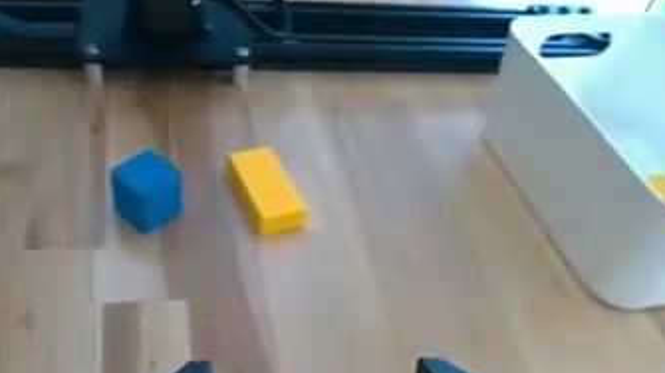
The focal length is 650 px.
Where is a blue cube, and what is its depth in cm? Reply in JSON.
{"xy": [143, 175], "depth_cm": 36.6}
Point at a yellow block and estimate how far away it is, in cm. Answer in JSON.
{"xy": [272, 203], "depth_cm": 38.5}
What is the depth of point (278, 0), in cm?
51.3
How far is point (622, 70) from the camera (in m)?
0.471
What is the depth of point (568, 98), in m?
0.372
